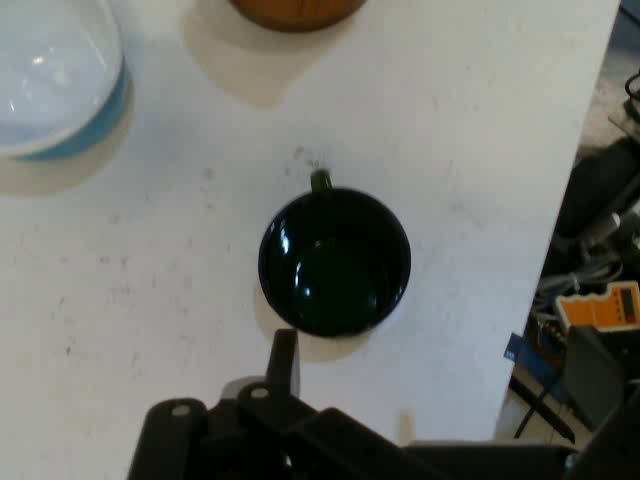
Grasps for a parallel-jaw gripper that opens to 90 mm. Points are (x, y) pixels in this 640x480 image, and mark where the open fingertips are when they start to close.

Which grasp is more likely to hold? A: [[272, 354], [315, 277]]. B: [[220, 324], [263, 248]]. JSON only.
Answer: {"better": "A", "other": "finger_hits_object"}

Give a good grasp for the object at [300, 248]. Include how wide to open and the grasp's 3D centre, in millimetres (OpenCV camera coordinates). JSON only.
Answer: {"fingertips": [[323, 270], [330, 172]], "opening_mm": 75, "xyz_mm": [5, -14, 439]}

